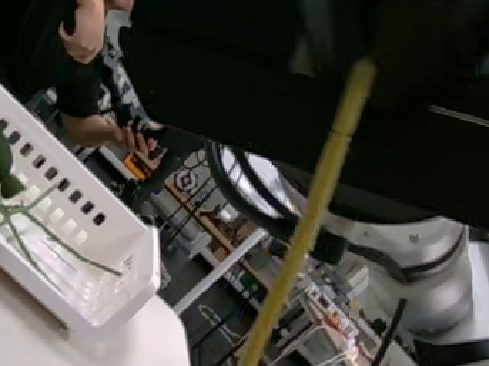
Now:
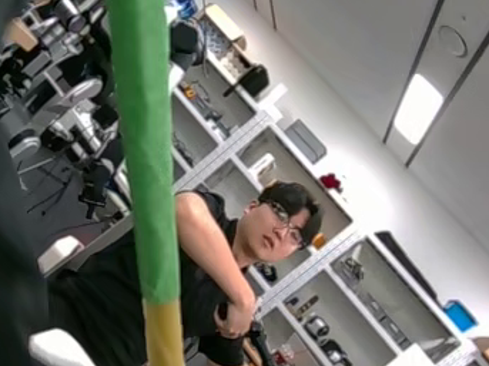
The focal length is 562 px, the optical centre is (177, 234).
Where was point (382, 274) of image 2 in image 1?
hidden
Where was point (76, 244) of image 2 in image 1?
out of view
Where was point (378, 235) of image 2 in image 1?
hidden
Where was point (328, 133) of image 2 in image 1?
out of view
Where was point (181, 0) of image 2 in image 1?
out of view
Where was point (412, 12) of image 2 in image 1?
out of view
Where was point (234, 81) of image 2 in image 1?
out of view
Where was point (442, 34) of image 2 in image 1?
out of view
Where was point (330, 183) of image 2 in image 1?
out of view
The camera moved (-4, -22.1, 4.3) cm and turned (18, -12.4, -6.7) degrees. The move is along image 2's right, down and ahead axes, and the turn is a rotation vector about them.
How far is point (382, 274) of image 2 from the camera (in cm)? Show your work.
In image 1: hidden, so can't triangulate
Depth ≈ 530.2 cm
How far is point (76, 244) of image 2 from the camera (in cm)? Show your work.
In image 1: out of view, so can't triangulate
Depth ≈ 156.4 cm
